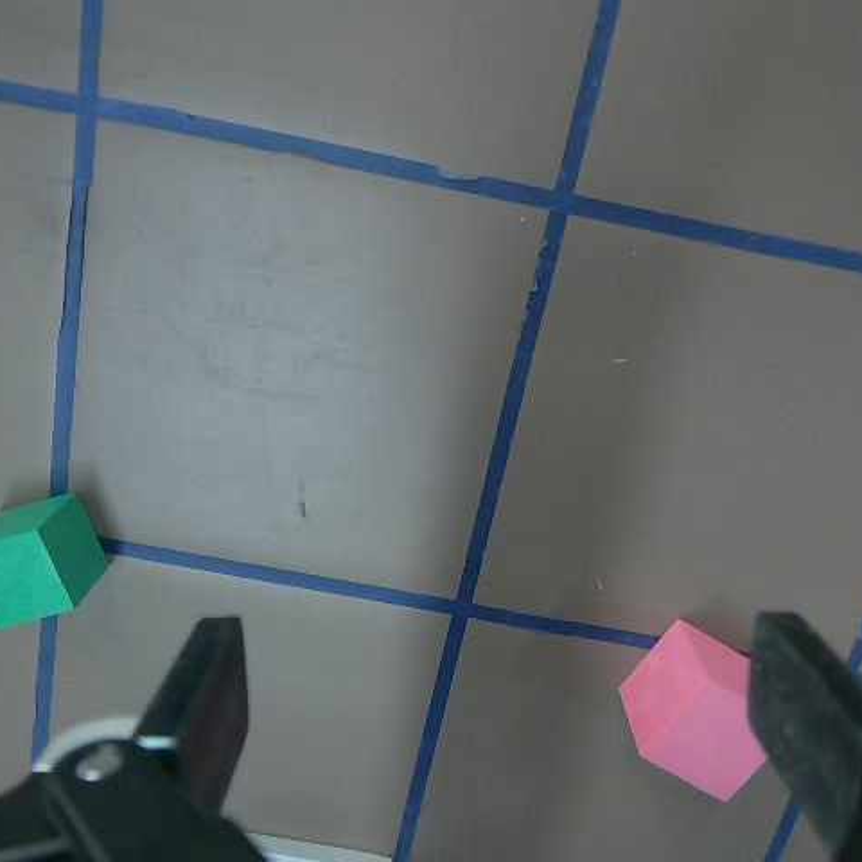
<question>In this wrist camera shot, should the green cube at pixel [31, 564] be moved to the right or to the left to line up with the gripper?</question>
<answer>right</answer>
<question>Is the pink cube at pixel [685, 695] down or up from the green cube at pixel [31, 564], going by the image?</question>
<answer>down</answer>
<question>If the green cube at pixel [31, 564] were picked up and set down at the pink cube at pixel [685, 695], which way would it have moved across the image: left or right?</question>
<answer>right</answer>
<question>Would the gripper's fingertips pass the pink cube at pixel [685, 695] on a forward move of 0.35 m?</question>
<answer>Yes</answer>
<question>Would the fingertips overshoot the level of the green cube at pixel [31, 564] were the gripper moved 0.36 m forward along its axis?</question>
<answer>Yes</answer>
